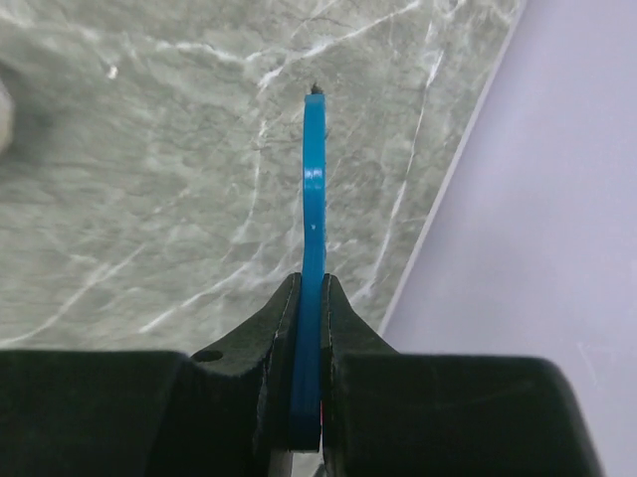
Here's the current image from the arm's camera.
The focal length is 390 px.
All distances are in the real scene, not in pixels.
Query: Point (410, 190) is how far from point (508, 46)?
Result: It's about 173 millimetres.
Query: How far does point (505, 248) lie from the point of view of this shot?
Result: Looks like 326 millimetres.
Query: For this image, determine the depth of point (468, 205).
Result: It's 364 millimetres away.
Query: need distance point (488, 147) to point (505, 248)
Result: It comes to 101 millimetres.
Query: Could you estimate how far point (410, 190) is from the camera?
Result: Approximately 335 millimetres.
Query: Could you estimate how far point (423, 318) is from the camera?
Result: About 367 millimetres.
